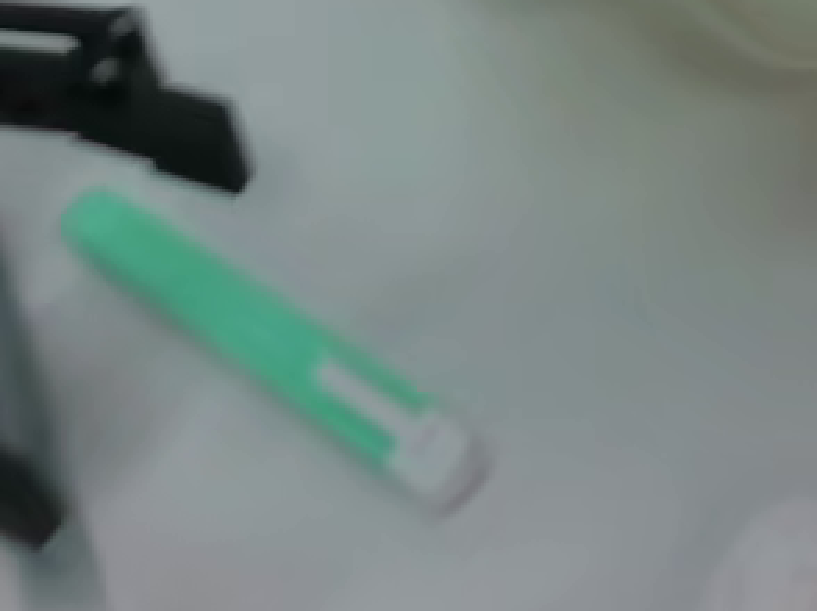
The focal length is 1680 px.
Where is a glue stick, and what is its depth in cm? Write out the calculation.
Position in the image: (262, 342)
Edges: (249, 376), (298, 309)
Span in the image = √((298 - 249)² + (376 - 309)²) = 83 px
True span ≈ 1.7 cm
Distance = focal length × true span / span in the image = 1680 × 1.7 / 83 = 34.4 cm
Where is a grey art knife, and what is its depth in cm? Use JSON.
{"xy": [1, 376], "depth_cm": 36.6}
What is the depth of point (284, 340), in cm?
34.7
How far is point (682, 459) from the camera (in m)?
0.313
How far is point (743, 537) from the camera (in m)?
0.297
